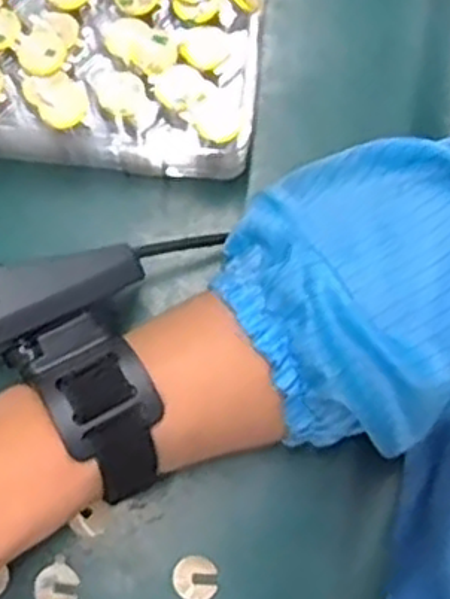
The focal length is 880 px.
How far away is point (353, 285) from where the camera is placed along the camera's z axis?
318 mm

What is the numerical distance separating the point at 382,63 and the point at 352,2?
3.8cm

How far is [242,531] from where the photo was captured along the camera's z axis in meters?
0.365

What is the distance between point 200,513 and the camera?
36.5cm

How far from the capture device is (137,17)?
1.188ft

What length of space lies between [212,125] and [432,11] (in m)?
0.136

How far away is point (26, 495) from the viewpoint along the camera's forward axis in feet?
0.967

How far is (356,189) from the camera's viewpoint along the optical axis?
0.345 meters

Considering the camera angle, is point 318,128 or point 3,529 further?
point 318,128

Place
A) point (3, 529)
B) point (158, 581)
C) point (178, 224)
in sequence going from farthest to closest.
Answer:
1. point (178, 224)
2. point (158, 581)
3. point (3, 529)

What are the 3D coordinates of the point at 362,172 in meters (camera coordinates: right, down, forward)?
(0.055, -0.051, 0.348)

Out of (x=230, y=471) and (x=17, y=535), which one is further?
(x=230, y=471)

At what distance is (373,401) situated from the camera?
318mm

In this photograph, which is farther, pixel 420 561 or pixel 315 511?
pixel 420 561

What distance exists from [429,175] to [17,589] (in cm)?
22.8

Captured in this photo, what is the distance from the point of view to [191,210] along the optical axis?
39.3 cm

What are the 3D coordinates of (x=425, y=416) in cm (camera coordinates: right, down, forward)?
(7.4, 4.3, 33.4)

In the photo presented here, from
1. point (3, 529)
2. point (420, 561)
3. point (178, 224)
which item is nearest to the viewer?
point (3, 529)

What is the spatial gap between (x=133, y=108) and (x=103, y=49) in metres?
0.029

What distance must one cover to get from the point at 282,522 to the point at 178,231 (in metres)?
0.131

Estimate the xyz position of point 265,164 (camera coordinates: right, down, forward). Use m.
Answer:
(0.018, -0.061, 0.394)

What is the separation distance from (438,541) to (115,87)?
0.321 meters

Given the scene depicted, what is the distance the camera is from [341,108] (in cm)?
40.2
